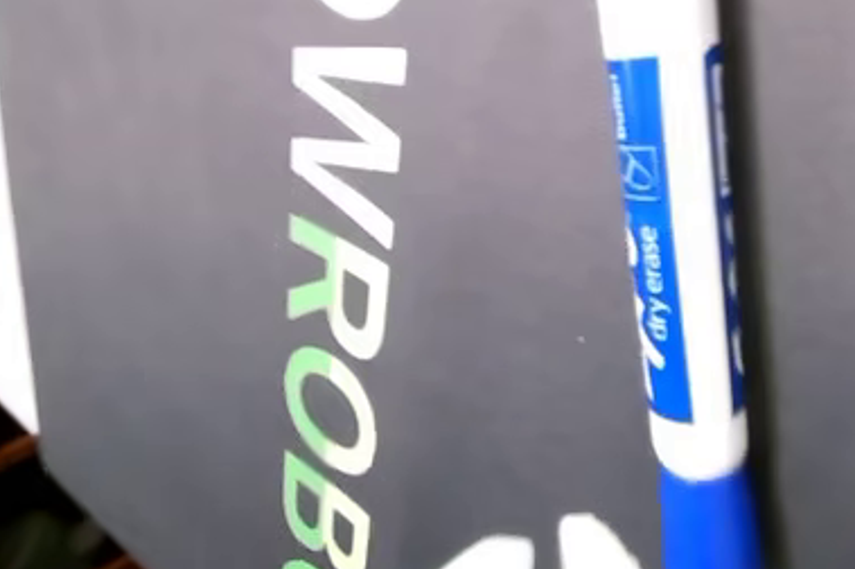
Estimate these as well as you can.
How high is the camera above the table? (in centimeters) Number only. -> 12.9
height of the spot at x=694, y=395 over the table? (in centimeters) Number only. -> 1.5
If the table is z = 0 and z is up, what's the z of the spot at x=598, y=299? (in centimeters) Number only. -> 0.0
